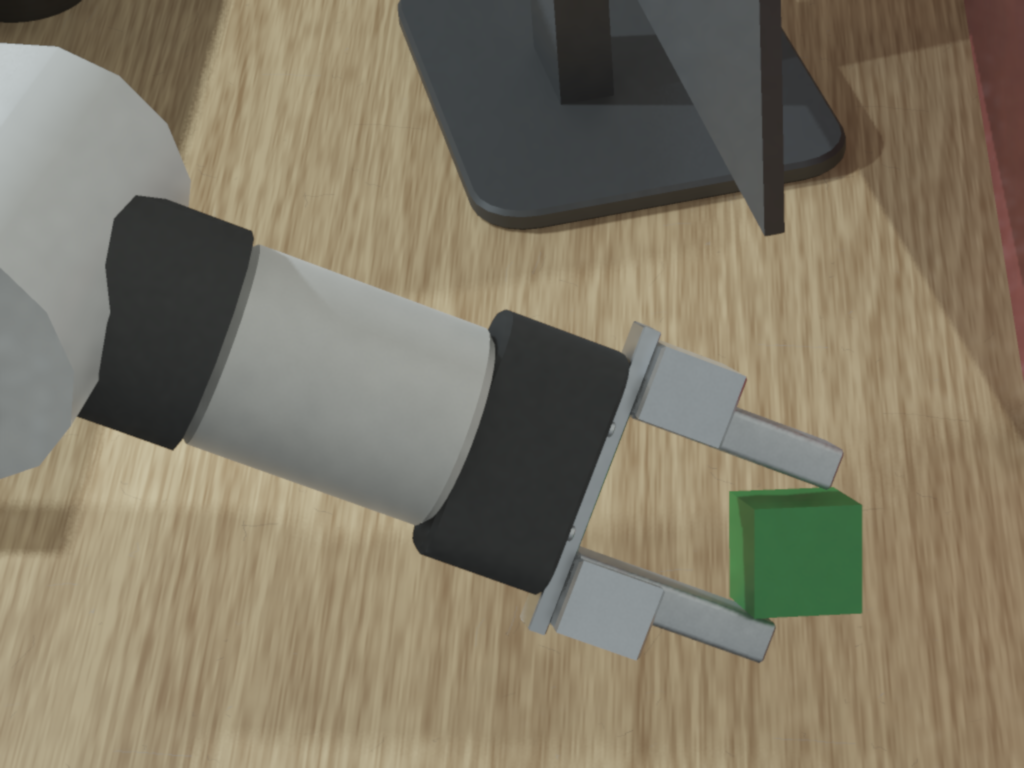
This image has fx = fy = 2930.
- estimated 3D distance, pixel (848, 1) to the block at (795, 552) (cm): 56
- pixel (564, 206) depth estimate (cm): 126
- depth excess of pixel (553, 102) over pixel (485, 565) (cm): 44
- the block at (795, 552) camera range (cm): 90
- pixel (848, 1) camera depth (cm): 141
